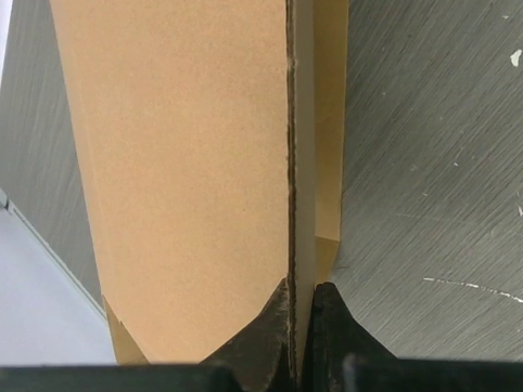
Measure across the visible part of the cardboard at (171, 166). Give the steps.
True size ≈ 20.0 cm
Edge pixels: (81, 176), (340, 149)
Apparent size = sqrt((340 - 81)^2 + (176 - 149)^2) = 260 px
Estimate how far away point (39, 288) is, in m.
0.747
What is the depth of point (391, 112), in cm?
36.9
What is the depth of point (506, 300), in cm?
36.9
